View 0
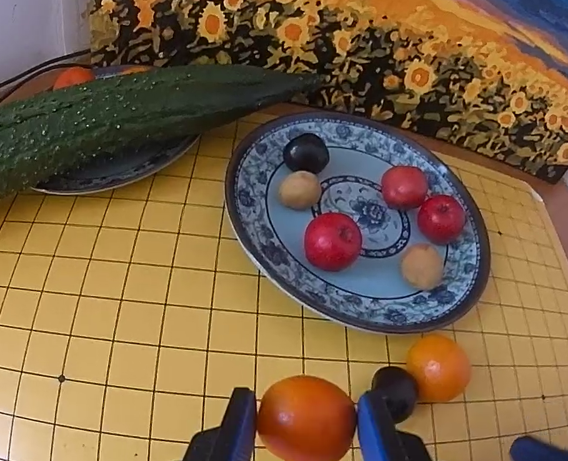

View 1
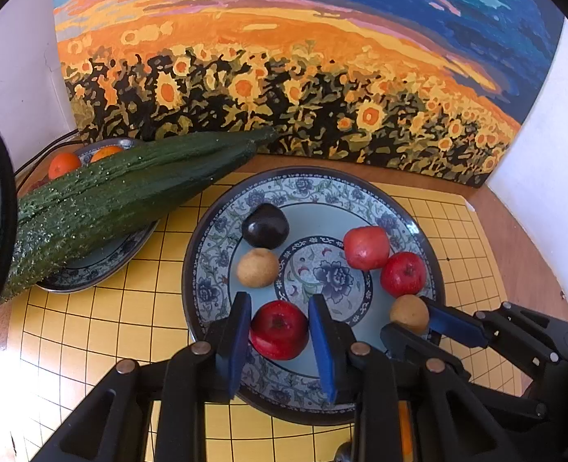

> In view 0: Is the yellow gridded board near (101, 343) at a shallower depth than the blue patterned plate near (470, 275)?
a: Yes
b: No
a
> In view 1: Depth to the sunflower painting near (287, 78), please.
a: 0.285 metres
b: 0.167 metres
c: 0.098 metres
b
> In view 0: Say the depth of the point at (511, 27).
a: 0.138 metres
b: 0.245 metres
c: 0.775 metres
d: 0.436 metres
b
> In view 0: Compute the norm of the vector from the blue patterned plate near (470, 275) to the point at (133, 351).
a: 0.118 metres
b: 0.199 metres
b
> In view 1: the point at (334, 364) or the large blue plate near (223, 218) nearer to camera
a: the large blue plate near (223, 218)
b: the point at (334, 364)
b
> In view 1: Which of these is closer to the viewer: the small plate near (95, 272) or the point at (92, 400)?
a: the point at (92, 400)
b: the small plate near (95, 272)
a
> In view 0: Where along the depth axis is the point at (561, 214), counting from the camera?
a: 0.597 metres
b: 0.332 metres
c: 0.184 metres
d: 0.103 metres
b
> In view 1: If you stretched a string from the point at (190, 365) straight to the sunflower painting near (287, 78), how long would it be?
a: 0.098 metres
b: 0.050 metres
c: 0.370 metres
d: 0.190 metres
d
